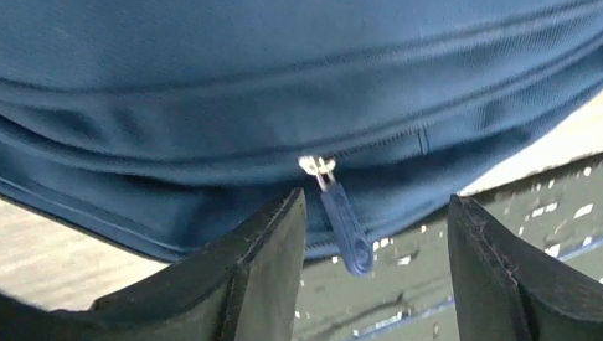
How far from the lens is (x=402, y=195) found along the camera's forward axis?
18.4 cm

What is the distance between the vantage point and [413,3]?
0.413ft

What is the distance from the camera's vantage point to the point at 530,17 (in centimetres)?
13.7

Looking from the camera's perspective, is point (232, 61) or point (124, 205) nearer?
point (232, 61)

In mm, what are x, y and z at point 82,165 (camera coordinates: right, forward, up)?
(-53, 142, 2)

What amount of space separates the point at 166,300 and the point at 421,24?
8.8cm

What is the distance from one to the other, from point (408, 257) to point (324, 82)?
7.52 inches

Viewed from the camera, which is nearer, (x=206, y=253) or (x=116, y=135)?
(x=206, y=253)

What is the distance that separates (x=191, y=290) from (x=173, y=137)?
61 mm

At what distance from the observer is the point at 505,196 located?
11.94 inches

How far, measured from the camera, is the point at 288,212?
12.8cm

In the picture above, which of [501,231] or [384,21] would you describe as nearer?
[501,231]

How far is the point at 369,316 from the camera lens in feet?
1.029

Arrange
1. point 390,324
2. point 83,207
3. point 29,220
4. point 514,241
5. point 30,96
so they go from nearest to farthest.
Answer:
point 514,241, point 30,96, point 83,207, point 29,220, point 390,324

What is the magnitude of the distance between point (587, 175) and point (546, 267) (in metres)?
0.266

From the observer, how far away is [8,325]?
40mm

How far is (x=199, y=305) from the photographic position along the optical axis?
7.4 centimetres

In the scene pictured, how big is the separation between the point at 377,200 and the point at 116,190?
8.0 centimetres

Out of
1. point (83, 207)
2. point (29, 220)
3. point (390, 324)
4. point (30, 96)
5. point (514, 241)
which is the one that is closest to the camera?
point (514, 241)

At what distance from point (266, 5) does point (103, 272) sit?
17.9 centimetres

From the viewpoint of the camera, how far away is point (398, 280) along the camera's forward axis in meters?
0.309

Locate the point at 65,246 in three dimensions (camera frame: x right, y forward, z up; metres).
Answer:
(-0.099, 0.247, -0.032)

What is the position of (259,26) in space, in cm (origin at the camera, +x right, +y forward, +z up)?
(-0.9, 12.1, 3.2)
